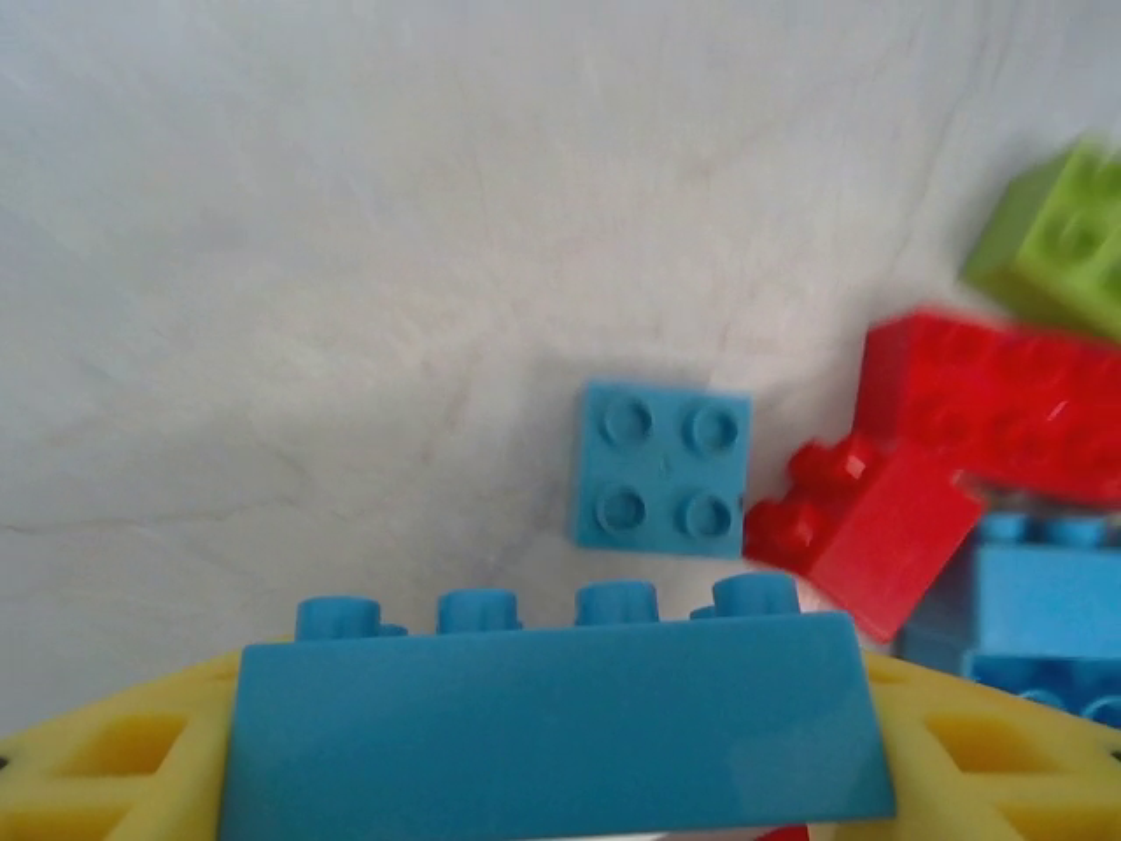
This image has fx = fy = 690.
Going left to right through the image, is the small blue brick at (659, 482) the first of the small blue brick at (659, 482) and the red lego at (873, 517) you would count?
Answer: yes
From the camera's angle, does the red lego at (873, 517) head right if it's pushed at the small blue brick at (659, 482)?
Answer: no
